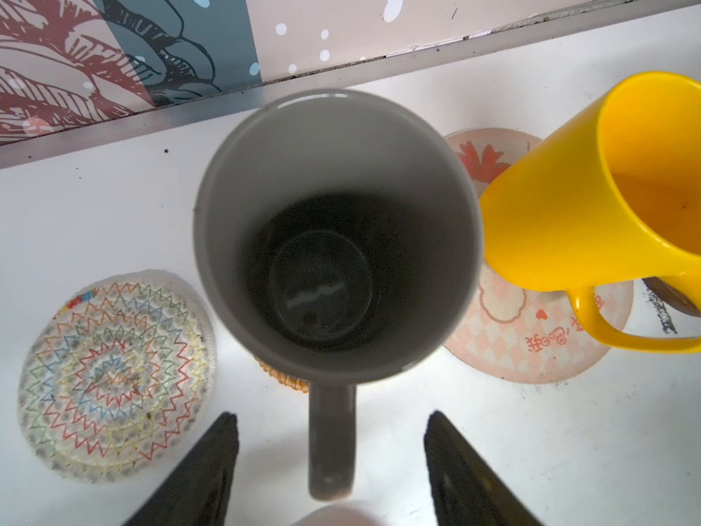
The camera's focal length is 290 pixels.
Input: What distance is there between the surface at column 476, row 316 and the surface at column 543, row 217? Answer in mm. Reply in plain English.
Output: Somewhere around 77 millimeters.
Input: does the surface at column 172, row 104 exceed 500 millimeters in distance from the camera
Output: No
Input: The surface at column 499, row 52 nearer to the lens than the surface at column 543, row 217?
Output: No
Input: distance from camera to the surface at column 2, row 236? Answer in mm. Reply in plain English.
Output: About 171 millimeters.
Input: Say the depth of the surface at column 476, row 316. Answer in mm. Reply in plain English.
Output: I'd estimate 208 millimeters.
Input: Need depth of the surface at column 263, row 384 from the camera. Answer in mm. Reply in plain English.
Output: About 180 millimeters from the camera.
Input: What is the true 3D distance from the surface at column 172, row 104 to the surface at column 2, row 236? Answer in mm. Reply in plain English.
Output: They're about 141 millimeters apart.
Input: what depth is the surface at column 102, row 198 at
Answer in mm. Reply in plain English.
Output: 186 millimeters, roughly.
